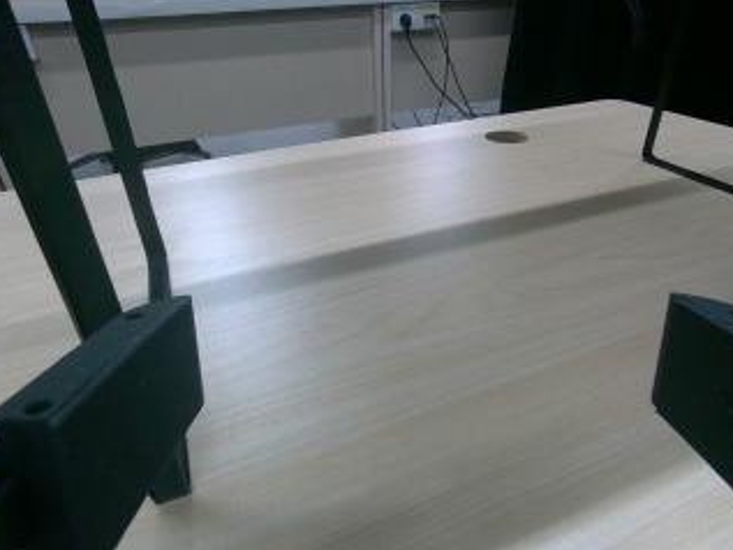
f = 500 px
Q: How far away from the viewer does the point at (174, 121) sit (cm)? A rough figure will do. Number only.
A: 157
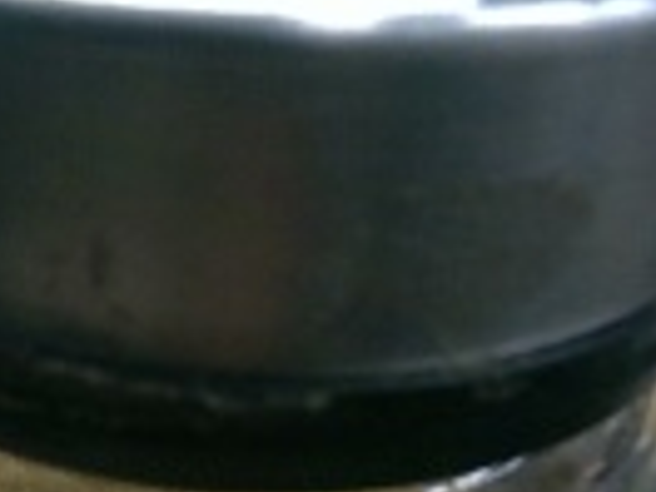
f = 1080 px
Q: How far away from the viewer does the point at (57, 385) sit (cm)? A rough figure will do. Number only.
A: 5
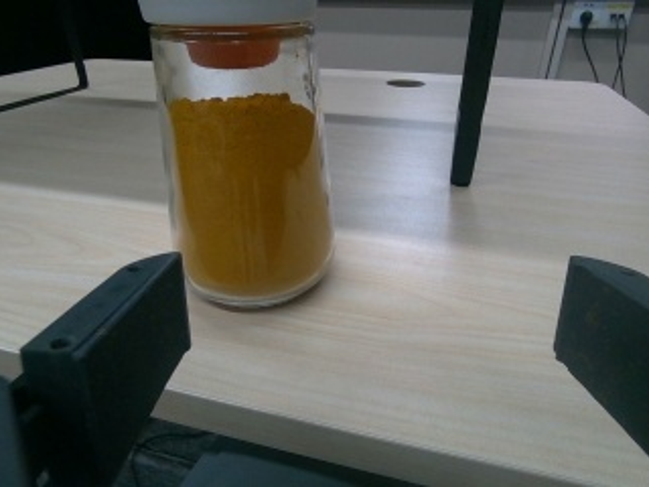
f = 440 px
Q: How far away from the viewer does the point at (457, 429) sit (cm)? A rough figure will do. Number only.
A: 11
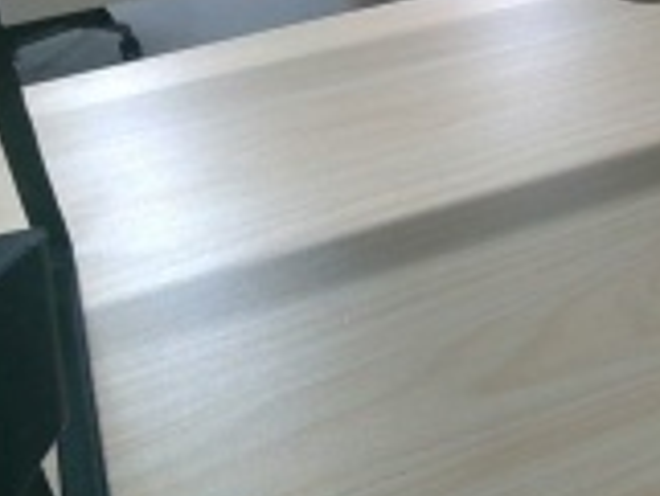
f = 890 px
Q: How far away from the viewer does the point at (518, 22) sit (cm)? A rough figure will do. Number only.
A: 53
